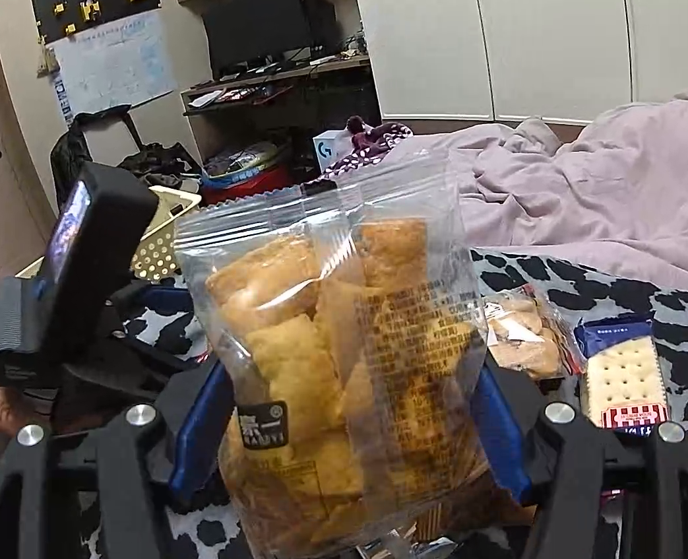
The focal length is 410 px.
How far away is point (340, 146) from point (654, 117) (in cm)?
109.2

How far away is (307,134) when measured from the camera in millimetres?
2112

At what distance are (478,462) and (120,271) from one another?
15.9 centimetres

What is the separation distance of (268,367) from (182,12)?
2.74 meters

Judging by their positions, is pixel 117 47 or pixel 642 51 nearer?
pixel 642 51

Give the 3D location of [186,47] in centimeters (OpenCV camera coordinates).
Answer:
(-101.8, -143.3, 212.3)

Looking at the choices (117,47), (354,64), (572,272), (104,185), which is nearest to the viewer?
(104,185)

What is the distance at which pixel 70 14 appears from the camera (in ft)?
4.88

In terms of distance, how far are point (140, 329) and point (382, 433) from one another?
11.84 inches

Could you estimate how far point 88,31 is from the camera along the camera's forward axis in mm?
1616

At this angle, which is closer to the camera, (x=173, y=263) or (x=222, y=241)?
(x=222, y=241)

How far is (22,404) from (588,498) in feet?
0.69

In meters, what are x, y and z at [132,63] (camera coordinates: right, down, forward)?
(-1.265, -1.227, 1.898)

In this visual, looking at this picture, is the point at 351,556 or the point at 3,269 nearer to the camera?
the point at 351,556

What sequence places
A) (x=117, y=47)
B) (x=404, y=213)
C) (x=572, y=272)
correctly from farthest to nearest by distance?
(x=117, y=47), (x=572, y=272), (x=404, y=213)

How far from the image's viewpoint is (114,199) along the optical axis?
0.15m

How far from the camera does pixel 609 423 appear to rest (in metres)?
0.15

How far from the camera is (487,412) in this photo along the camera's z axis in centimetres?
8.9

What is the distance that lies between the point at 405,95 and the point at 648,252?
1120mm

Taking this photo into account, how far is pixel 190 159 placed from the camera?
82.54 inches

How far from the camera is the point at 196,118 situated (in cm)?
231.3

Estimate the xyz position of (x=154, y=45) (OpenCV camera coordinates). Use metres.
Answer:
(-1.169, -1.374, 1.964)

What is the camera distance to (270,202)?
0.11m
